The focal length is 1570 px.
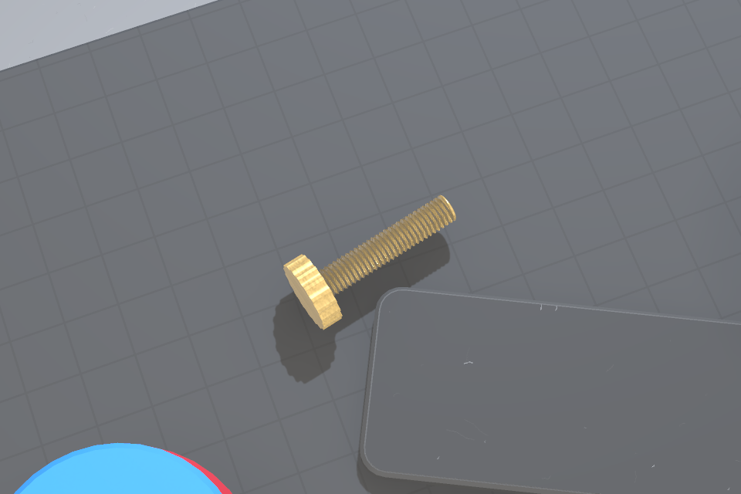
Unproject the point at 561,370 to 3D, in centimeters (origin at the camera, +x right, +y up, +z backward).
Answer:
(7.2, -4.6, -59.2)

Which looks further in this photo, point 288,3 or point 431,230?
point 288,3

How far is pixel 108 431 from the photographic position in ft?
1.941

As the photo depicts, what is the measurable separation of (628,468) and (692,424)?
30 millimetres

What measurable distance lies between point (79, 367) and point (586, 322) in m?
0.194

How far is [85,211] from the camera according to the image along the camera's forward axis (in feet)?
2.041

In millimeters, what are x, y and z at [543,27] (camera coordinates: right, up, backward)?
(72, 91, -651)

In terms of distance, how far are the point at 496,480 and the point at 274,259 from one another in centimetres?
12.3

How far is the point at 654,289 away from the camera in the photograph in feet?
2.007

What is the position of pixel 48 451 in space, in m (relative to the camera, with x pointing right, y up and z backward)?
(-0.121, -0.077, -0.589)

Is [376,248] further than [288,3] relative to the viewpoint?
No

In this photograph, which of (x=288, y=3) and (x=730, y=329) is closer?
(x=730, y=329)

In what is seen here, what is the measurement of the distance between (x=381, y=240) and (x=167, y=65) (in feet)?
0.403

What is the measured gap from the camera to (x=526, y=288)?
61.2cm

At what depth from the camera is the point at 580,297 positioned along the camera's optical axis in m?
0.610

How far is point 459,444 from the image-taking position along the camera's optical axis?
1.909 ft

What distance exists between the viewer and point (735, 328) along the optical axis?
59.8 cm

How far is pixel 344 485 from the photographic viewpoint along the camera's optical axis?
0.585 metres

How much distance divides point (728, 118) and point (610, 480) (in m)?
0.161

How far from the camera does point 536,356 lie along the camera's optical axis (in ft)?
1.947

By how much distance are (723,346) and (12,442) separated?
0.889 feet
